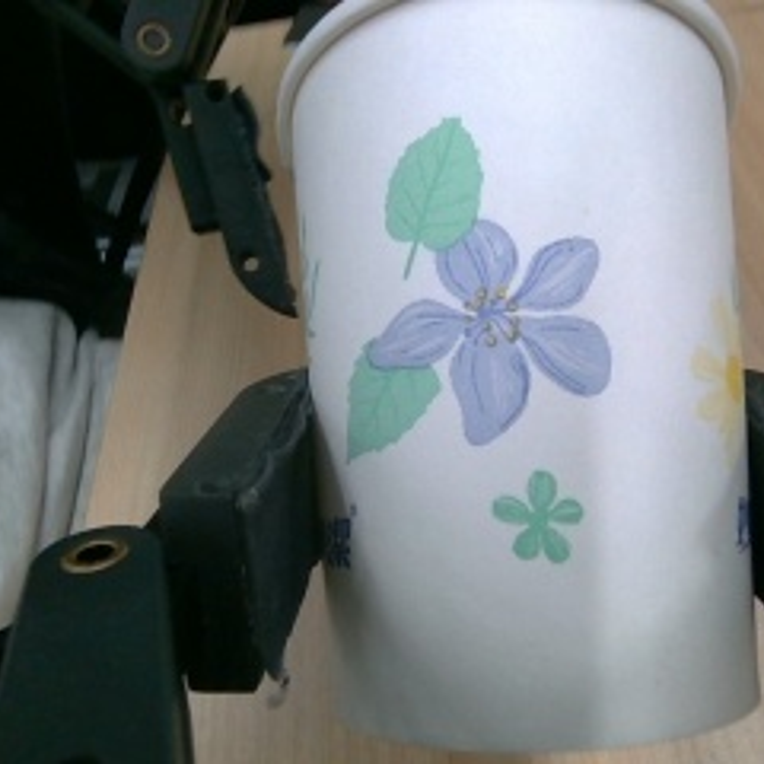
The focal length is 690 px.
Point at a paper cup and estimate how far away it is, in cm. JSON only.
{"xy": [504, 125], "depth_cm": 7.2}
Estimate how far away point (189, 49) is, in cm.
11.0
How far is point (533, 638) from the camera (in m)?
0.069
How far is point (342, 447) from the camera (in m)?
0.079
